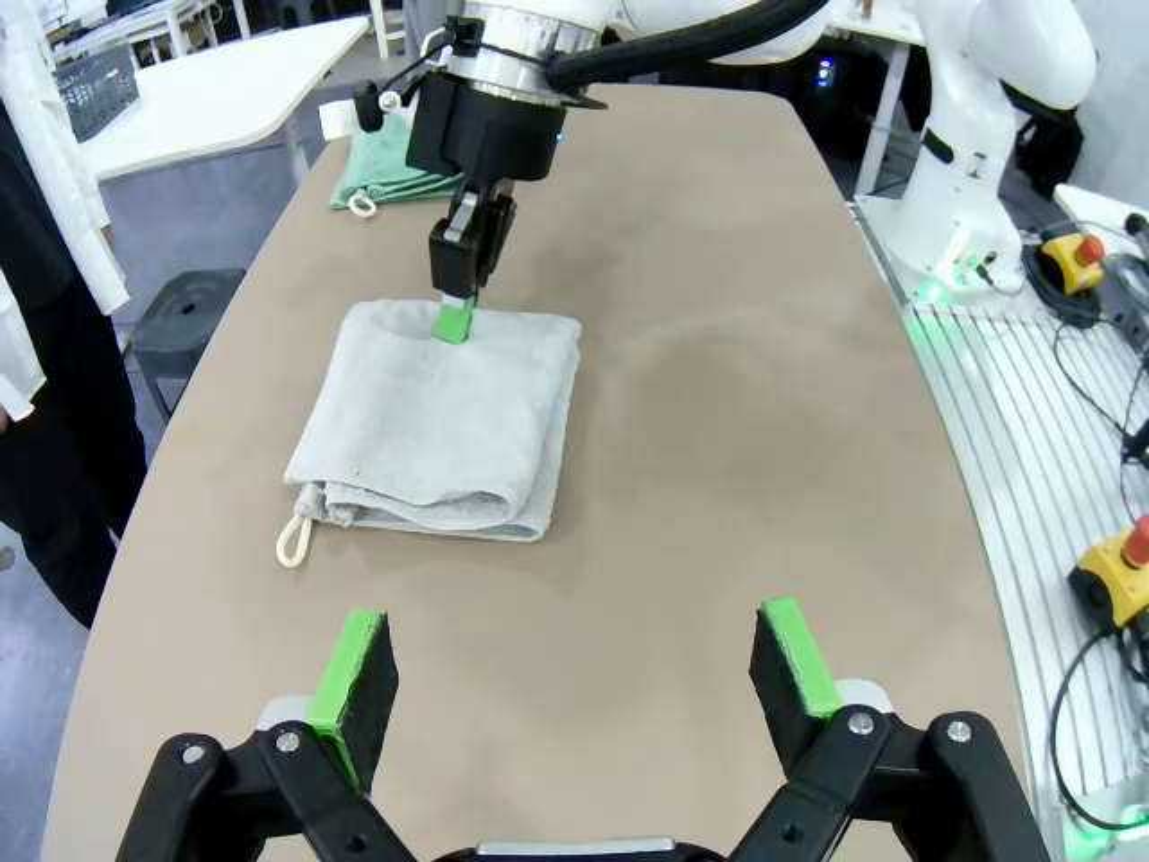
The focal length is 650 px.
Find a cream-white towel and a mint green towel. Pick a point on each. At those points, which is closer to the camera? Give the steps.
Cream-white towel: pixel (433, 435), depth ≈ 40.9 cm
Mint green towel: pixel (377, 171), depth ≈ 62.8 cm
Comparison: 40.9 < 62.8
Closer to the camera: cream-white towel
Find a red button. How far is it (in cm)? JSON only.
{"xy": [1090, 250], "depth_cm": 68.2}
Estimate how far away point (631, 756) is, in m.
0.309
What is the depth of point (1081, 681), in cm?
43.4
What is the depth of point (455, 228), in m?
0.361
